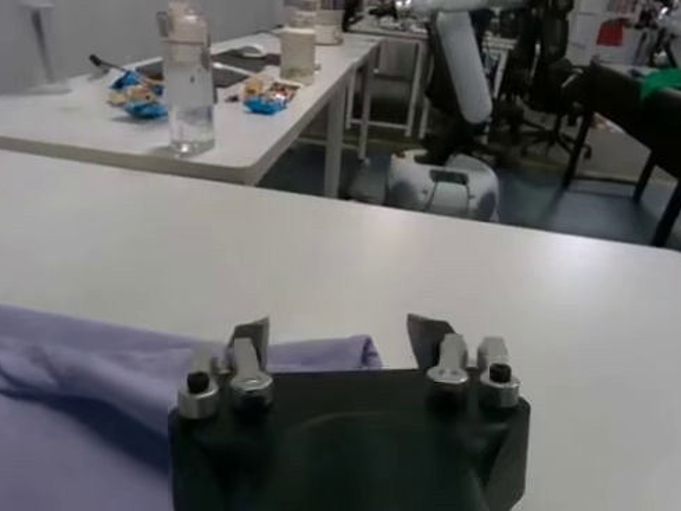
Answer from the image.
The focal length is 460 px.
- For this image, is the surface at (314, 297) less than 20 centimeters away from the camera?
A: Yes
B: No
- B
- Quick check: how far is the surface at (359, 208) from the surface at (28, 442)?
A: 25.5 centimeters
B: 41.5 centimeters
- B
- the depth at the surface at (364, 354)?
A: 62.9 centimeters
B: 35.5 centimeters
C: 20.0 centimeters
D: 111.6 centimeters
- B
